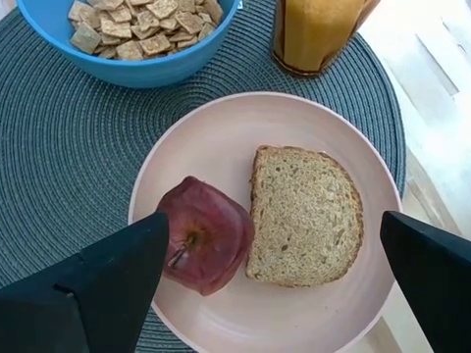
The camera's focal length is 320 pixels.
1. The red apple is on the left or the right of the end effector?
Left.
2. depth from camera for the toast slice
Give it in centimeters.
~23.2 centimeters.
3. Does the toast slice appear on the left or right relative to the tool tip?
Right.
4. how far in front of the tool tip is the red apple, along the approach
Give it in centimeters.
~4.9 centimeters.
